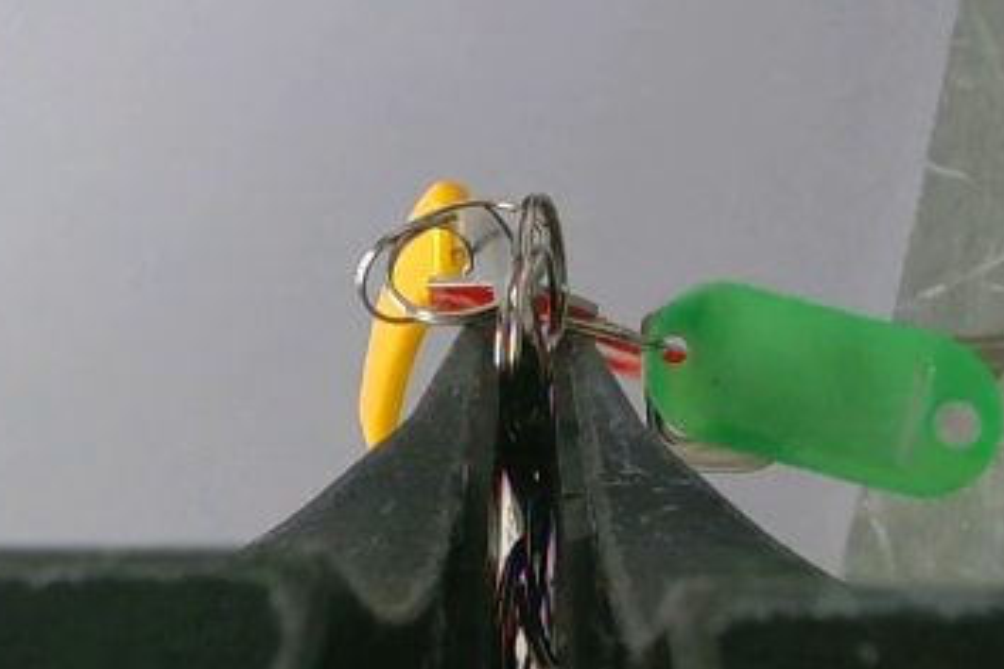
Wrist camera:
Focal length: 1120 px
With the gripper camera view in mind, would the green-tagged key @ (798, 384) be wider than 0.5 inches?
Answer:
yes
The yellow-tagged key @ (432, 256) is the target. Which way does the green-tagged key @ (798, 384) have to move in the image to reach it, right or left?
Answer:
left
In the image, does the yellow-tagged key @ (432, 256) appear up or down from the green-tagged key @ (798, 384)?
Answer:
up
